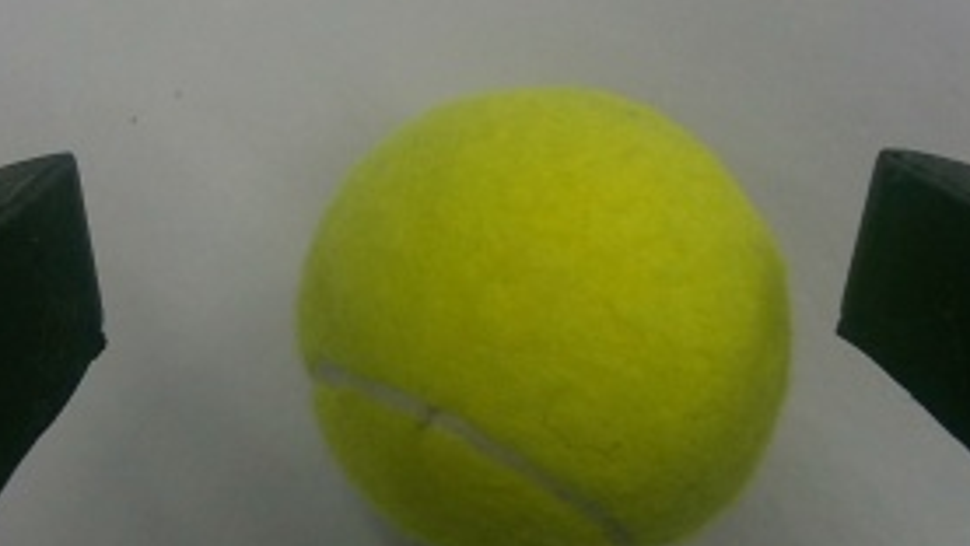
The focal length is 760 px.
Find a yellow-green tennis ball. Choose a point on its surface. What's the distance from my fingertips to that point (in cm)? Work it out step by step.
Where the fingertips would meet: at (475, 236), depth ≈ 11.2 cm
Yellow-green tennis ball: at (551, 327), depth ≈ 7.7 cm
Ahead = object depth - fingertip depth = 7.7 - 11.2 = -3.5 cm
Right of the fingertips ≈ 0.5 cm
Down from the fingertips ≈ 0.7 cm
Total distance = √(ahead² + right² + down²) = √((-3.5)² + 0.5² + 0.7²) = 3.6 cm
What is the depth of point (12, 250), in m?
0.074
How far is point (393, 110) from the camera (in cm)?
15.2
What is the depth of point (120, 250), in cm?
14.8
